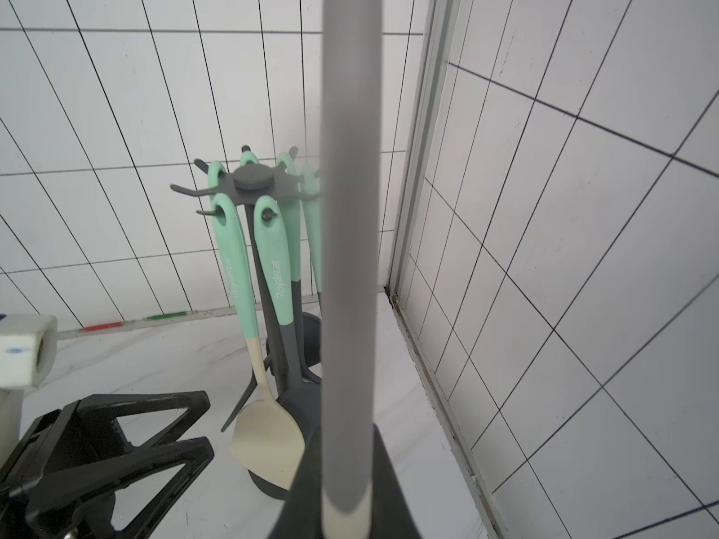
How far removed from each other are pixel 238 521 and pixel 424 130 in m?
0.598

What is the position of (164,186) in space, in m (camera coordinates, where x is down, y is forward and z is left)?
(-0.126, 0.475, 0.318)

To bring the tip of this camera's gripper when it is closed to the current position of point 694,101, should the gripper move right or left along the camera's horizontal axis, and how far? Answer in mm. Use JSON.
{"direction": "right", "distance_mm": 206}

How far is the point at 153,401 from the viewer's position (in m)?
0.216

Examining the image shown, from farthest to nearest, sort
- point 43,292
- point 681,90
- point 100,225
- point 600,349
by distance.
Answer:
point 43,292
point 100,225
point 600,349
point 681,90

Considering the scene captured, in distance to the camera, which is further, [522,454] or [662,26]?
[522,454]

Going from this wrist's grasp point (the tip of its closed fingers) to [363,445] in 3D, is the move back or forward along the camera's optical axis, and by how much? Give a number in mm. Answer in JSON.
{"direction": "back", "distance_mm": 38}

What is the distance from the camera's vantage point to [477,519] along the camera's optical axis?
0.407m

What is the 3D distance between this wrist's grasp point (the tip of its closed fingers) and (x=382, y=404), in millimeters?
446

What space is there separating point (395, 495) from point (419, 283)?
574mm

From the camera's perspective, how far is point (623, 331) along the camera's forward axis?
0.248 meters

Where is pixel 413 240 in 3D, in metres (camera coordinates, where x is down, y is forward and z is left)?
(-0.057, 0.634, -0.111)

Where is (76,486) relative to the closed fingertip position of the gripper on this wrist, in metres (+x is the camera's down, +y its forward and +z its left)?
(0.056, 0.055, 0.144)

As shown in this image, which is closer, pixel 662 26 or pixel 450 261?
pixel 662 26

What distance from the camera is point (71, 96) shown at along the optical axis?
1.230ft

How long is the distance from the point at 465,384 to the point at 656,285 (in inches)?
12.93

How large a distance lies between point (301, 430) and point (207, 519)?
215 millimetres

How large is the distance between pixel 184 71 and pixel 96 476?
43.7 cm

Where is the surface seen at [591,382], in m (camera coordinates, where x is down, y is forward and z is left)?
(0.094, 0.281, -0.206)

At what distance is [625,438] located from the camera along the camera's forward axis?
256 mm

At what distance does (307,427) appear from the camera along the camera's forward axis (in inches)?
12.32

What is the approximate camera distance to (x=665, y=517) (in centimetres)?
23.6

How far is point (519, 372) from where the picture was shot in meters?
0.374

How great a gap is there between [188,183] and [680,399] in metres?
0.605

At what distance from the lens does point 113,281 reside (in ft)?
1.800

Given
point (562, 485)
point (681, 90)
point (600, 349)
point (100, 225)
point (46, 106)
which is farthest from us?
point (100, 225)
